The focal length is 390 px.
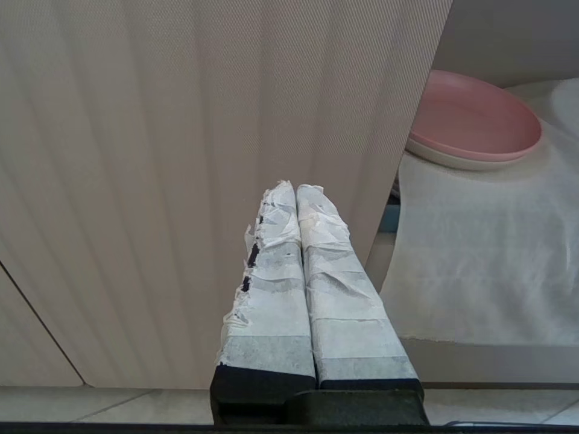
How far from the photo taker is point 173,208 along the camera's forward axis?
1.207ft

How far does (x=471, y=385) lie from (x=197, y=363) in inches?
19.98

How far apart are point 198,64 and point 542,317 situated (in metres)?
0.546

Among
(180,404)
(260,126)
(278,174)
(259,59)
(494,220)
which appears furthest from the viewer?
(180,404)

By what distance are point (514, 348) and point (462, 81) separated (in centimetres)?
40.9

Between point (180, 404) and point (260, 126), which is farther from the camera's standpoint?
point (180, 404)

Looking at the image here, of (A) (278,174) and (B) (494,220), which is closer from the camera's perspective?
(A) (278,174)

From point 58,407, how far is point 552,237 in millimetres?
802

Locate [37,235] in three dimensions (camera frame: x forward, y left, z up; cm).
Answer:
(38.8, 26.1, -1.9)

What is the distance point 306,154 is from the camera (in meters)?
0.331

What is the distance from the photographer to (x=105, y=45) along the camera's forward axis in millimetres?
261

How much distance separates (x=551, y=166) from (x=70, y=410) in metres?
0.825

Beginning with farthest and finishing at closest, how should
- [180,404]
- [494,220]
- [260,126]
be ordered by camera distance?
1. [180,404]
2. [494,220]
3. [260,126]

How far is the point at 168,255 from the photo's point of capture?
16.41 inches

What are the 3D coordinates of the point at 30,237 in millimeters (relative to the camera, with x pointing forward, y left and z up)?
(390, 269, -21)

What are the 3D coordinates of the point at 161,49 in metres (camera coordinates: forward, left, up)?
(0.264, 0.087, 0.115)

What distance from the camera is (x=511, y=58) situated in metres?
0.662

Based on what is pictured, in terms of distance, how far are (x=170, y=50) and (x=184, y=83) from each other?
24 millimetres

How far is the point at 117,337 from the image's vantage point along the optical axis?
541 mm

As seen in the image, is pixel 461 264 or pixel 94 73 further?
pixel 461 264

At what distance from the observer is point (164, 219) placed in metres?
0.377

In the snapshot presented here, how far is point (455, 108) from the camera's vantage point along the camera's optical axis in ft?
1.803

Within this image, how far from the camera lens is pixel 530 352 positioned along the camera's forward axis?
2.069 feet
